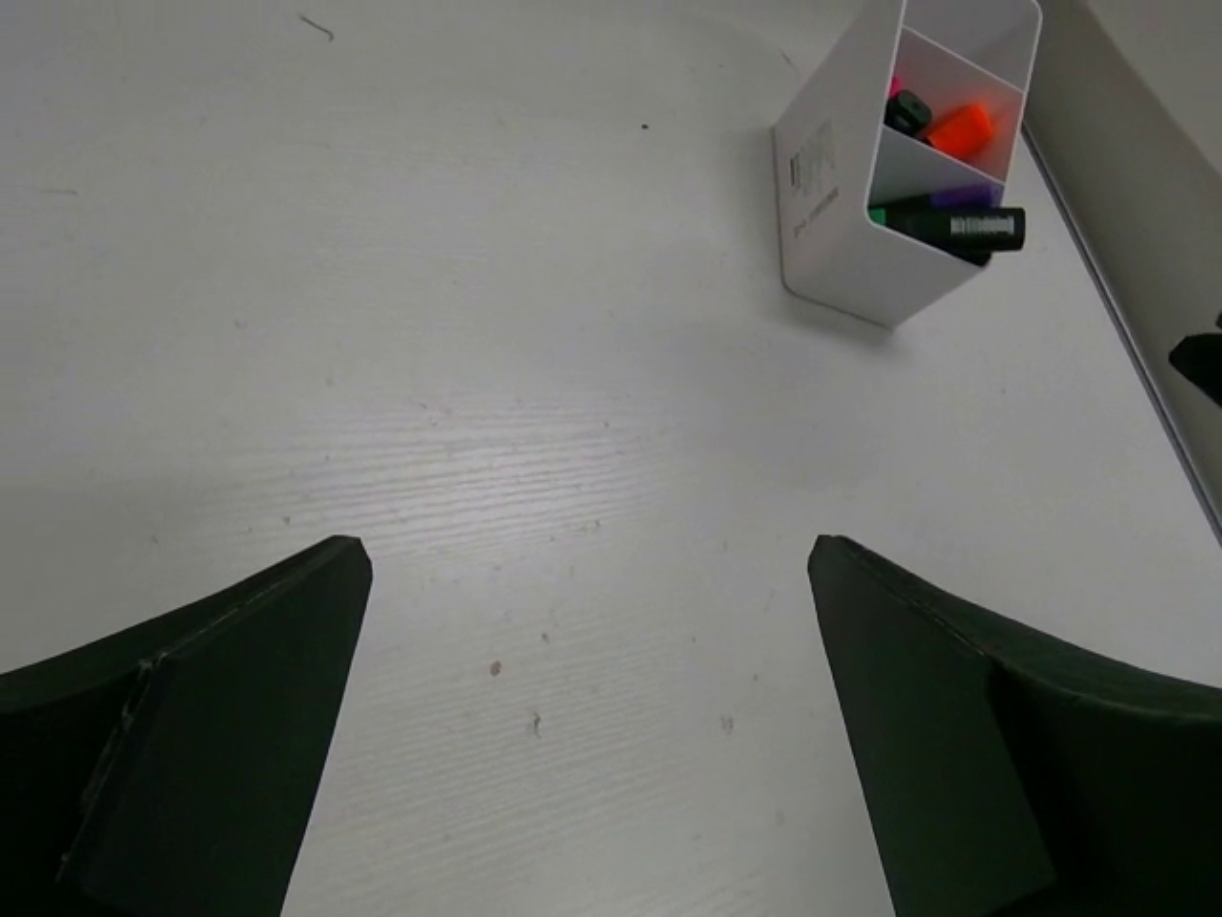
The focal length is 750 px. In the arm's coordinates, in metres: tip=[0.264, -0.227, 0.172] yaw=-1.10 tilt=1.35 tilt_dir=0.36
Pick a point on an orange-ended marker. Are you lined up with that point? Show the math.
Orange-ended marker: at (965, 132)
Spot straight below the gripper: (420, 678)
Gap right in the image ≈ 0.260 m
Gap up in the image ≈ 0.308 m
Image right, in the arm's axes = (cos(yaw), sin(yaw)) = (cos(-1.10), sin(-1.10)) = (0.454, -0.891)
Image up, in the arm's axes = (-sin(yaw), cos(yaw)) = (0.891, 0.454)
Move = gap right * image right + gap up * image up = 0.260 * (0.454, -0.891) + 0.308 * (0.891, 0.454) = (0.392, -0.092) m
Goal = tip + move = (0.264, -0.227) + (0.392, -0.092) = (0.656, -0.319) m
Length of the move = sqrt(0.392^2 + (-0.092)^2) = 0.403 m
Lined up (within 0.02 m)? 0.403 >= 0.02, so no
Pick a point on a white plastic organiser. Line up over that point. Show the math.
White plastic organiser: at (825, 214)
Spot straight below the gripper: (420, 678)
Gap right in the image ≈ 0.188 m
Gap up in the image ≈ 0.258 m
Image right, in the arm's axes = (cos(yaw), sin(yaw)) = (cos(-1.10), sin(-1.10)) = (0.454, -0.891)
Image up, in the arm's axes = (-sin(yaw), cos(yaw)) = (0.891, 0.454)
Move = gap right * image right + gap up * image up = 0.188 * (0.454, -0.891) + 0.258 * (0.891, 0.454) = (0.315, -0.050) m
Goal = tip + move = (0.264, -0.227) + (0.315, -0.050) = (0.579, -0.277) m
Length of the move = sqrt(0.315^2 + (-0.050)^2) = 0.319 m
Lined up before the move (within 0.02 m)? 0.319 >= 0.02, so no
